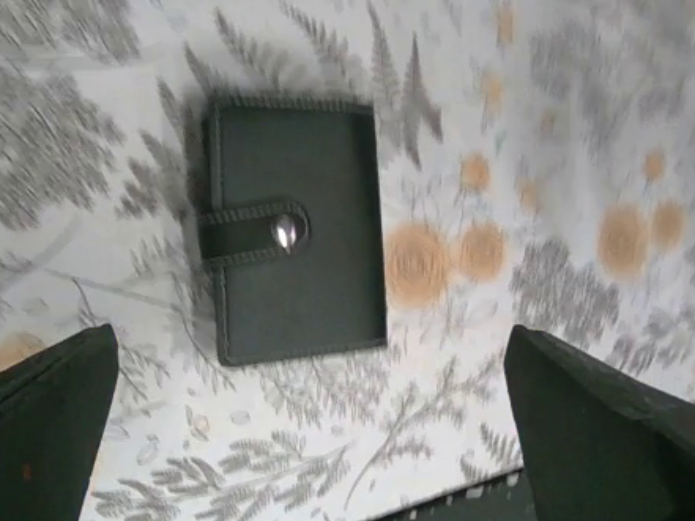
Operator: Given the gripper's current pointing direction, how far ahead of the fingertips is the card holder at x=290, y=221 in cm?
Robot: ~9.7 cm
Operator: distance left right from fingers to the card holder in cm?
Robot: left 1.1 cm
